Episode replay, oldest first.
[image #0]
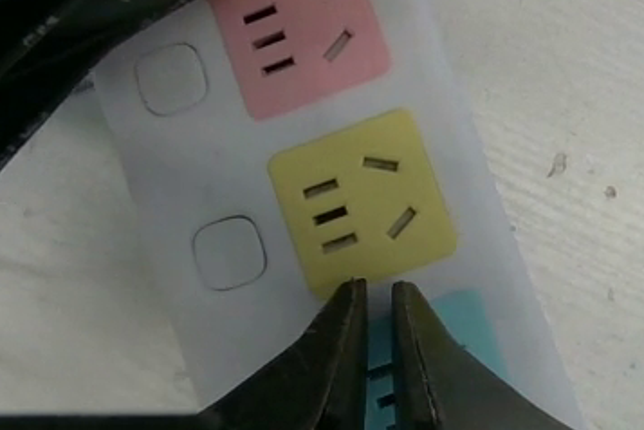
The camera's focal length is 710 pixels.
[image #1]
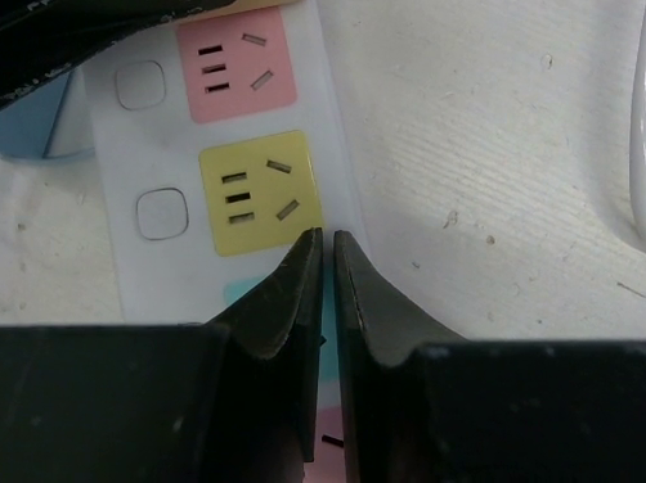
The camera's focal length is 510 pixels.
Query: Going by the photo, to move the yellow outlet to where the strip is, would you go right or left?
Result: left
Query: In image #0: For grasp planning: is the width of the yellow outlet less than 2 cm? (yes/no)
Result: no
